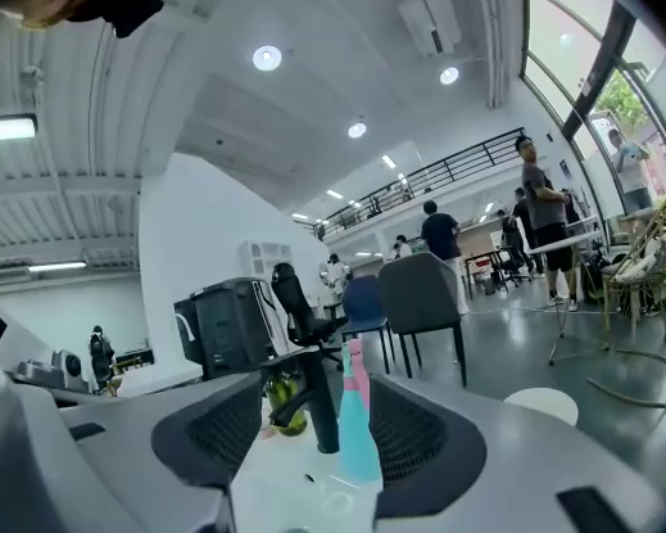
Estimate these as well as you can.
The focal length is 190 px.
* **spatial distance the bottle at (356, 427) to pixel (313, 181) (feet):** 26.8
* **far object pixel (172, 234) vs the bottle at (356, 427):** pixel (172, 234)
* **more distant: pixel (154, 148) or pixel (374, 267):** pixel (374, 267)
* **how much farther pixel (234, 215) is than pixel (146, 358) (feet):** 4.7
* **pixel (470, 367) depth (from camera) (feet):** 3.7
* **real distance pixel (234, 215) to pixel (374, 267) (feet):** 19.6
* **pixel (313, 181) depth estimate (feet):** 24.5
